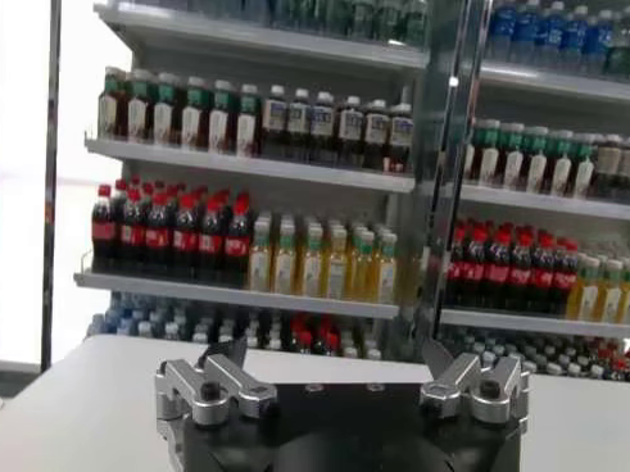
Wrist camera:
[request] Point (186, 76) closer than point (245, 42)? (yes/no)
[reply] No
[request] Is point (320, 39) nearer to the camera than point (67, 32), or the other way round?
[reply] point (320, 39)
[request] Of point (220, 150) and point (39, 326), which lies nearer to the camera?
[reply] point (220, 150)
[request] What's the range from the camera to point (121, 305), in feet? Roughly is fine.
[reply] 4
